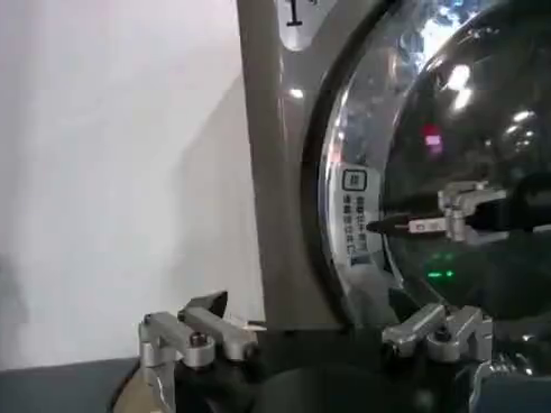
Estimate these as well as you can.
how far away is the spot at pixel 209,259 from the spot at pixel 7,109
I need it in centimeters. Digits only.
82.8

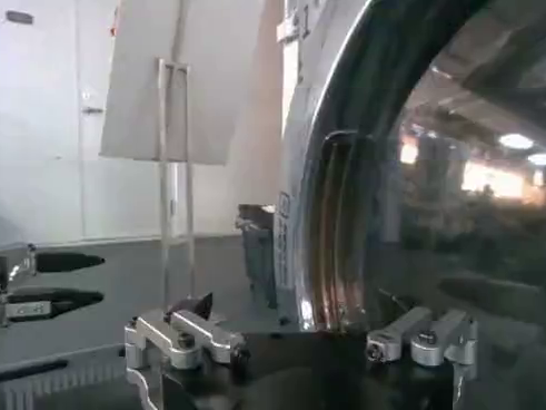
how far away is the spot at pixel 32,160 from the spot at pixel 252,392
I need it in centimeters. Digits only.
338.0

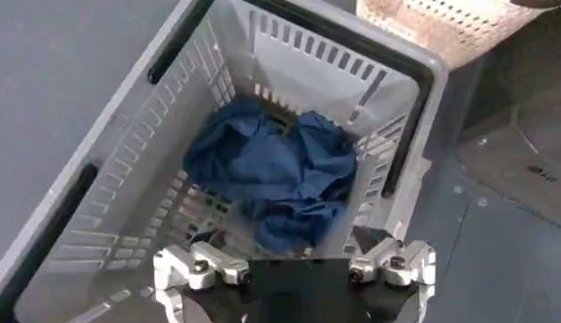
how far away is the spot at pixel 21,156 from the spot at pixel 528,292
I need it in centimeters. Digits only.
88.5

